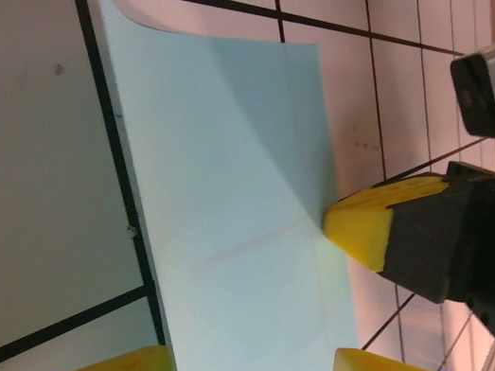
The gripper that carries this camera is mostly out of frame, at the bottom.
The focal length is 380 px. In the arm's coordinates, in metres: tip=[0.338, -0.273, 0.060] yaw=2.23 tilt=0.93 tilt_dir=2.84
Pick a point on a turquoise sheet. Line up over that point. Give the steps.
Turquoise sheet: at (224, 120)
Where the gripper would land: (141, 331)
Error right in the image ~ 0.037 m
Error up in the image ~ 0.080 m
Image right, in the arm's axes = (cos(yaw), sin(yaw)) = (cos(2.23), sin(2.23)) = (-0.612, 0.790)
Image up, in the arm's axes = (-sin(yaw), cos(yaw)) = (-0.790, -0.612)
Move = error right * image right + error up * image up = 0.037 * (-0.612, 0.790) + 0.080 * (-0.790, -0.612) = (-0.086, -0.020) m
Goal = tip + move = (0.338, -0.273) + (-0.086, -0.020) = (0.252, -0.293) m
Length of the move = sqrt((-0.086)**2 + (-0.020)**2) = 0.088 m
Lined up before moving (within 0.02 m)? 0.088 >= 0.02, so no
